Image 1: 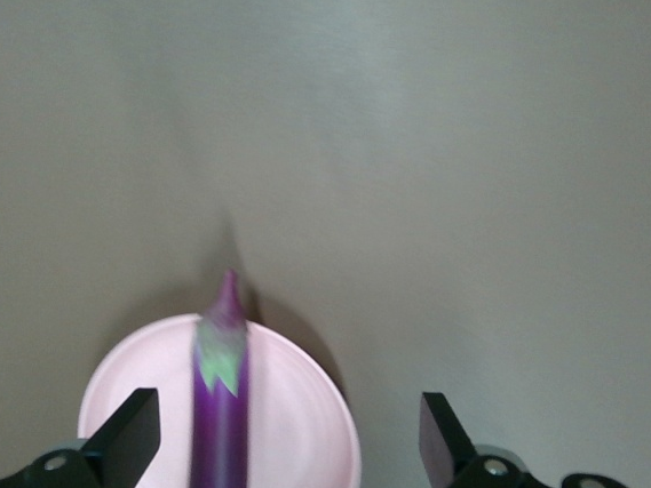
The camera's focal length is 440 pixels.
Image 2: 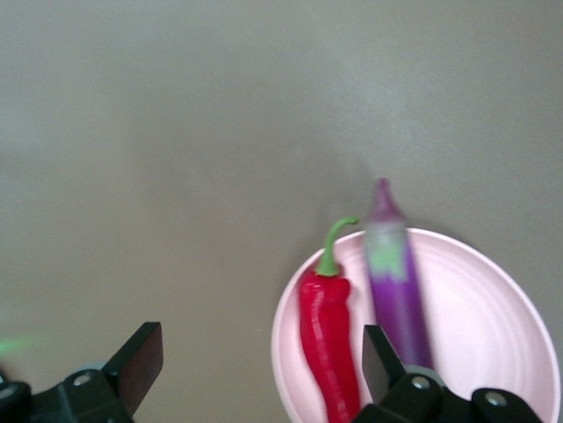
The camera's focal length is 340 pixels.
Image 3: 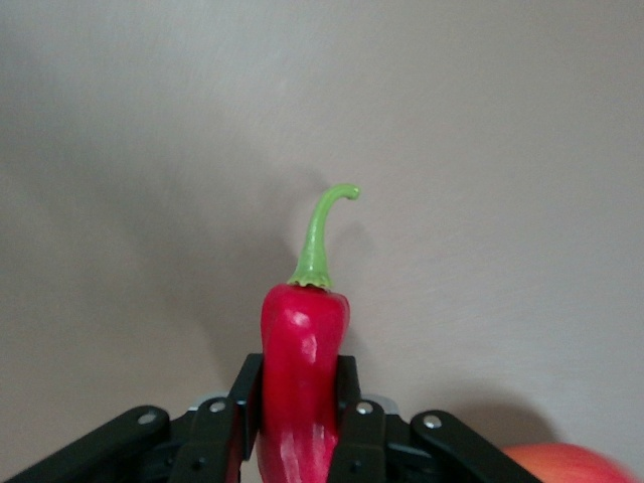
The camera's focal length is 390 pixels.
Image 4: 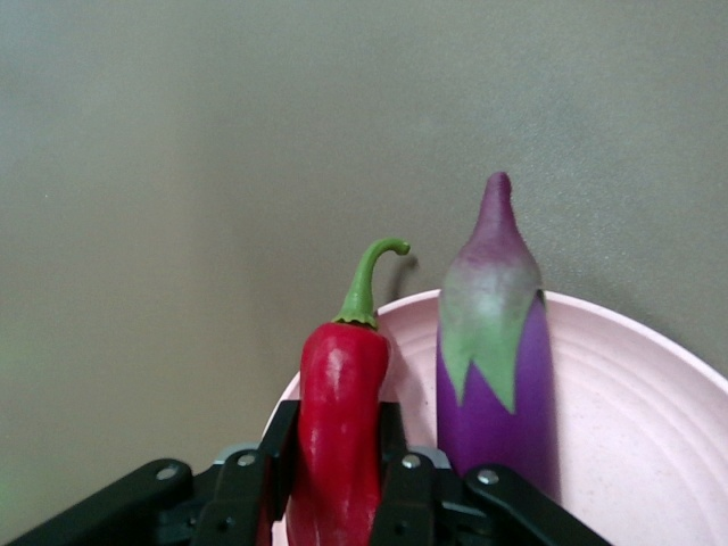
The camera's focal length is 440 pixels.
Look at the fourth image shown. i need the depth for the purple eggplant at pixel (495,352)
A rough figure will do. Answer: Approx. 6 inches.
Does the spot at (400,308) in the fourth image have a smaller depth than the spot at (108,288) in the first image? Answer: Yep.
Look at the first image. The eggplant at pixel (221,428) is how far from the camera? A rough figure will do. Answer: Approx. 10 inches.
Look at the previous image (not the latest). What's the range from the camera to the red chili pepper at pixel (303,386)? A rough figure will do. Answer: Approx. 5 inches.
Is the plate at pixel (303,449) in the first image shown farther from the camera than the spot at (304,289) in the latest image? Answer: Yep.
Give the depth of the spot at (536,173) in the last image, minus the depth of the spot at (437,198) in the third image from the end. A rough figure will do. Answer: -3 inches.
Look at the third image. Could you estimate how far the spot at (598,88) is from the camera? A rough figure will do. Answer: Approx. 8 inches.
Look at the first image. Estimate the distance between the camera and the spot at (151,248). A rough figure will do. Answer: Approx. 12 inches.
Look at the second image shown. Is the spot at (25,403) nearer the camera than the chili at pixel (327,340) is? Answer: Yep.
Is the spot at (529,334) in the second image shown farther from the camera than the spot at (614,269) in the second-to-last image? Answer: Yep.
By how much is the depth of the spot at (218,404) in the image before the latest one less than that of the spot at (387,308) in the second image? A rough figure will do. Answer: 4 inches.
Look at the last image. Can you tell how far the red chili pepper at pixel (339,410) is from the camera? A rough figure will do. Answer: Approx. 5 inches.
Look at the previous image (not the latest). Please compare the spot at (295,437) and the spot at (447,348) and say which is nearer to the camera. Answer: The spot at (295,437).
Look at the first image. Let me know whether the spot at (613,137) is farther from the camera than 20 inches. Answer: Nope.
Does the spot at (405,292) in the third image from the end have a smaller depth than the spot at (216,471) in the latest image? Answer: Nope.
